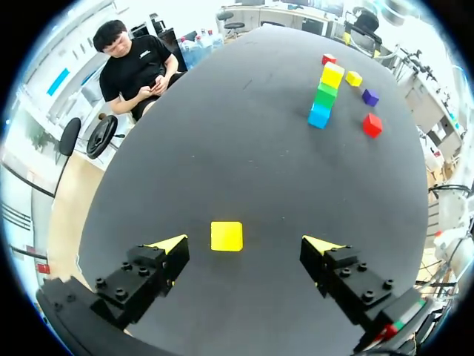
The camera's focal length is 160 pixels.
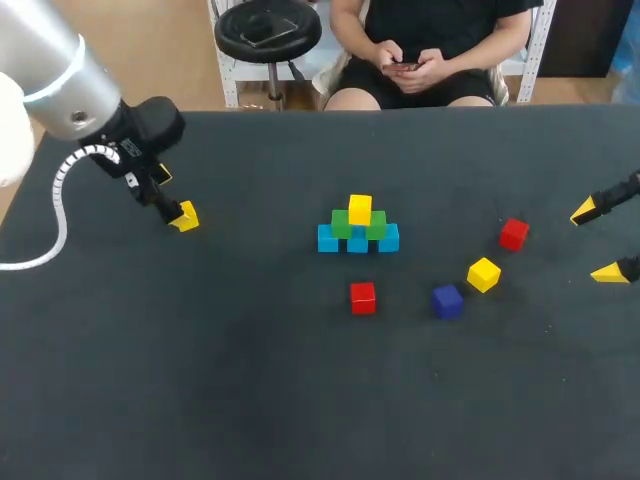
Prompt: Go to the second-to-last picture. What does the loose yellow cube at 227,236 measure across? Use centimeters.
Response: Looks like 3.3 cm.

